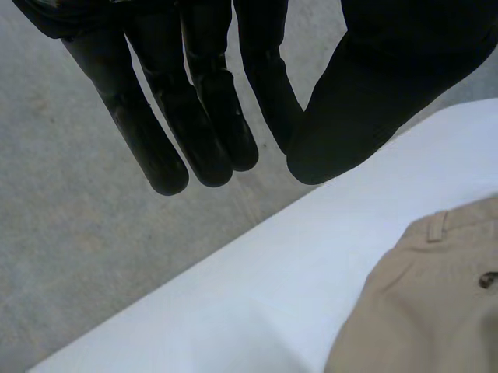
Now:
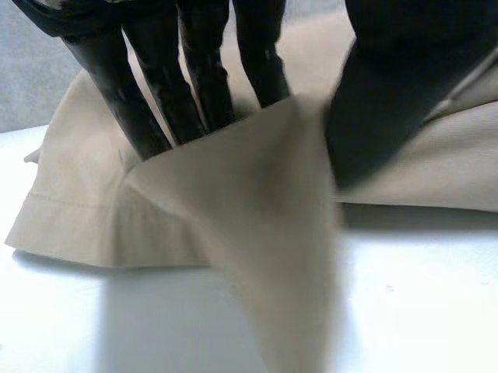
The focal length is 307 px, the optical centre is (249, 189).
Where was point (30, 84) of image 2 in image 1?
[65, 299]
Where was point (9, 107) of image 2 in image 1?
[49, 330]
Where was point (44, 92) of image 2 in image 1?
[79, 302]
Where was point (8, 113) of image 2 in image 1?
[49, 336]
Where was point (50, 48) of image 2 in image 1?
[77, 260]
